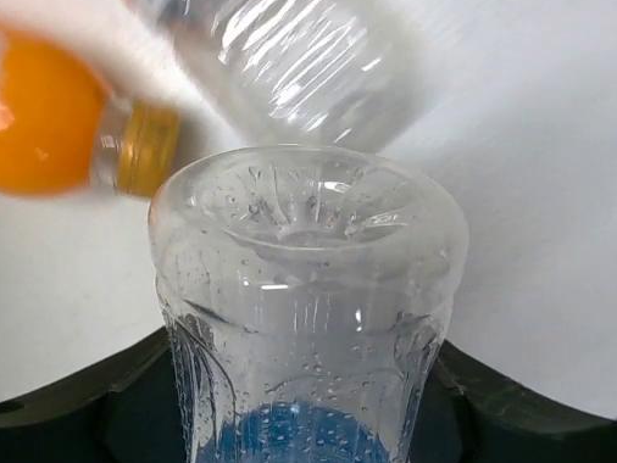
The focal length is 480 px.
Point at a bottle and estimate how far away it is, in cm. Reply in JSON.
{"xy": [29, 123], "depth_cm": 16.6}
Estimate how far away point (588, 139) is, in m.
0.21
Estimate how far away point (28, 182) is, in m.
0.18
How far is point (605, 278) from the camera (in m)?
0.23
